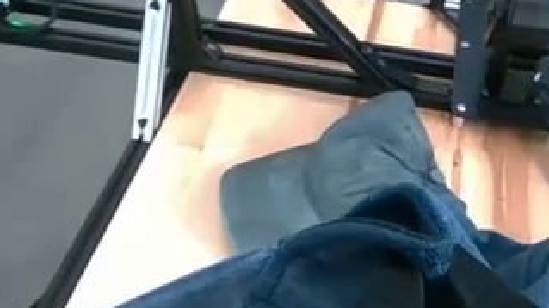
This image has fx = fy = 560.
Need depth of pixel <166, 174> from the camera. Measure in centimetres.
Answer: 56.8
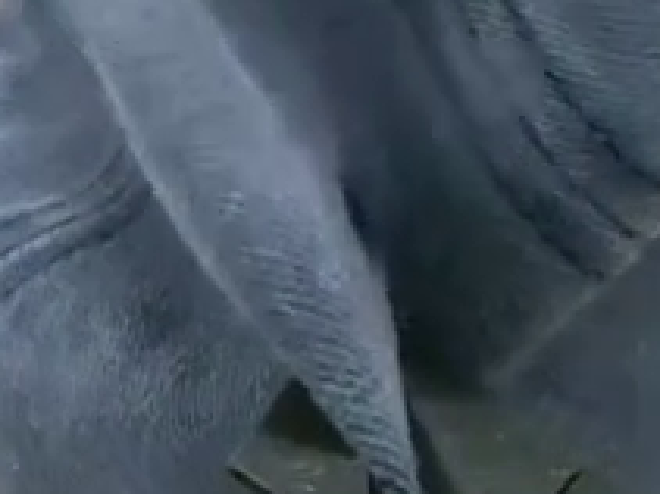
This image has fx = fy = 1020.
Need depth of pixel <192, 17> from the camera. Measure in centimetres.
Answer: 9.7
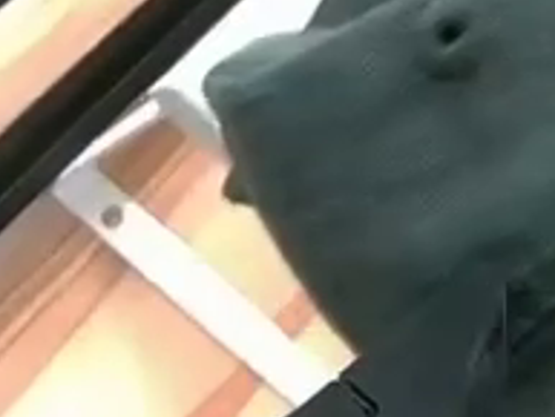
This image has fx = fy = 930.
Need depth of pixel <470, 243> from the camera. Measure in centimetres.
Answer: 11.8
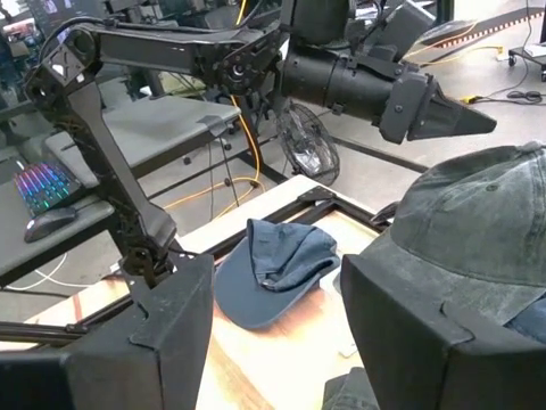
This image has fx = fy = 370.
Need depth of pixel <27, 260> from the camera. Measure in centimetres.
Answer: 78.4
